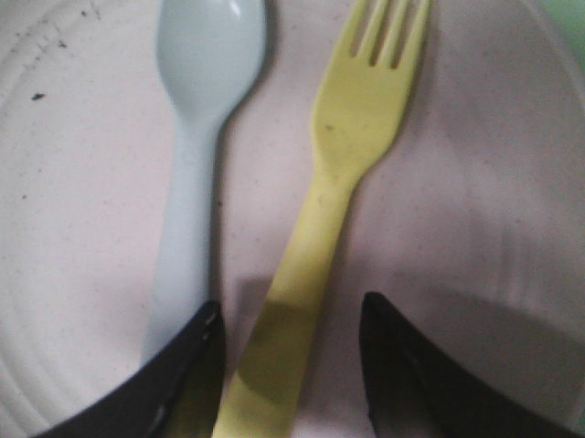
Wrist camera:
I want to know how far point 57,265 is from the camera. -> ~134 millimeters.
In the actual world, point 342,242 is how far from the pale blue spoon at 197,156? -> ~47 millimeters.
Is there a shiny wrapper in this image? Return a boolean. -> False
